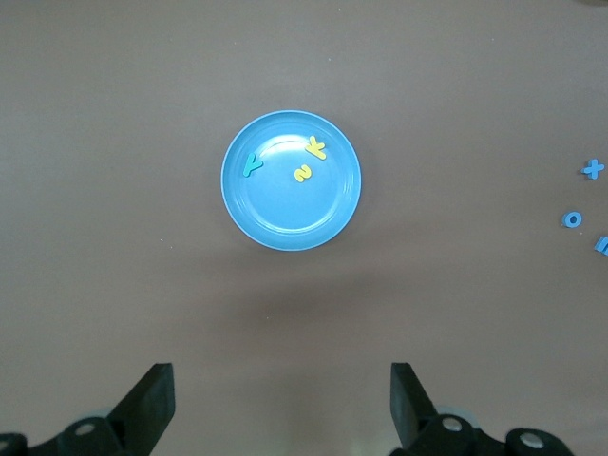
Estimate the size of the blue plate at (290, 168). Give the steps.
True span ≈ 19.7 cm
Opposite edges: (291, 110), (291, 250)
Apparent span = 250 − 110 = 140 px
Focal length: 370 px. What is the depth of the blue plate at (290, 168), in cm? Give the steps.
Distance = focal length × true span / apparent span = 370 × 19.7 / 140 = 52.1 cm
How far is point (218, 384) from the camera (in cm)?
60.6
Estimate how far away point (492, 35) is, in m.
0.51
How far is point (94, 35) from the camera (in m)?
0.50
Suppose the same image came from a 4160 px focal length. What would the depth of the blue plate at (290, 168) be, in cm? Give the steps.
Distance = focal length × true span / apparent span = 4160 × 19.7 / 140 = 585.4 cm
